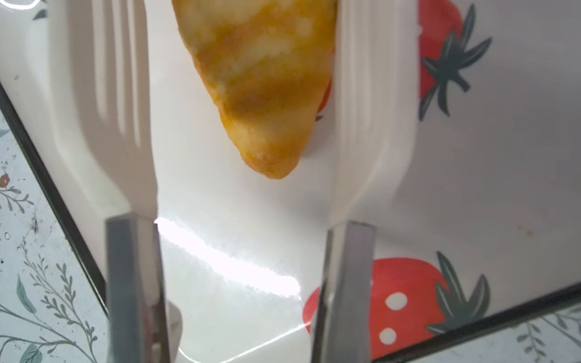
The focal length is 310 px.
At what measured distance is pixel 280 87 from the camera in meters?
0.114

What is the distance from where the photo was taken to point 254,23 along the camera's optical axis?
0.107 meters

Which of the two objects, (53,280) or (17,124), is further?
(53,280)

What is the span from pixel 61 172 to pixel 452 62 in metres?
0.208

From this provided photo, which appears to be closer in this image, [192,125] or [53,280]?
[192,125]

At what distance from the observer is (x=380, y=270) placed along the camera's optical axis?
0.156 metres

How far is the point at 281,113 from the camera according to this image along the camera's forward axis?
0.387 feet

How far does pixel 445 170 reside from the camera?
0.147 m

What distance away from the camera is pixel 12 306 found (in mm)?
199

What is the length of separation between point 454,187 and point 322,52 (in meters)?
0.081

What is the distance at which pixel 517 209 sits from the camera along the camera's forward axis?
0.146 m

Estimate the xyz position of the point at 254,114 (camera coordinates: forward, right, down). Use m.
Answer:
(0.117, -0.014, -0.024)

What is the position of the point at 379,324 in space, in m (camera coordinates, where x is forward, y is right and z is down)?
(0.154, 0.040, 0.063)

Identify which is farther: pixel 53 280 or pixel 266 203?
pixel 53 280

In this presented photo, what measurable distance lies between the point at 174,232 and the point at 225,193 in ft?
0.125

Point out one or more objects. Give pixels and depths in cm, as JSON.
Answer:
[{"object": "strawberry-print tray", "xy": [234, 294], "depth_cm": 16.8}]

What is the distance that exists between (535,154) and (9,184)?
293 millimetres

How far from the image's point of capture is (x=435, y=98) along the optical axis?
5.67 inches
